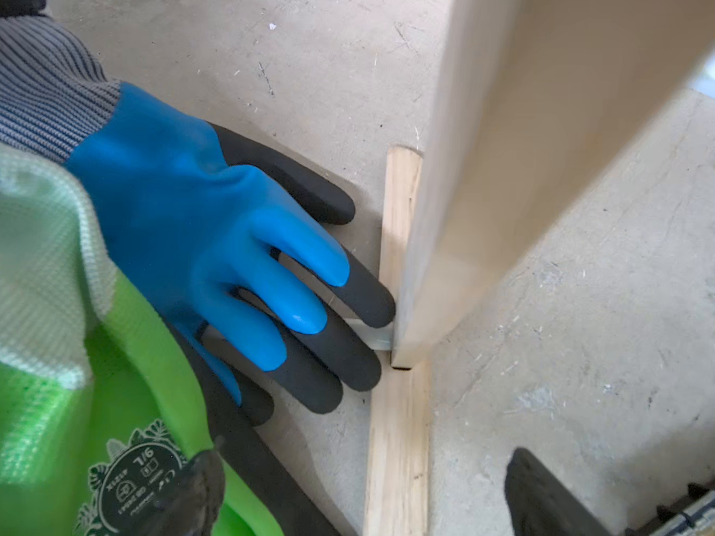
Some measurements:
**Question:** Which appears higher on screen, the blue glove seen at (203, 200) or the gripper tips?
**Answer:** The blue glove seen at (203, 200).

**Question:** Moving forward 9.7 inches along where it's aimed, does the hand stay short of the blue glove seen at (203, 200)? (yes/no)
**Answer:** No.

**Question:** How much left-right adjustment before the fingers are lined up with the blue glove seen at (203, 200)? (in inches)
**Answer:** 3.0 to the left

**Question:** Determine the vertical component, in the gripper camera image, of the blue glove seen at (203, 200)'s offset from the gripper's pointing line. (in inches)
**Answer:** 1.4 up

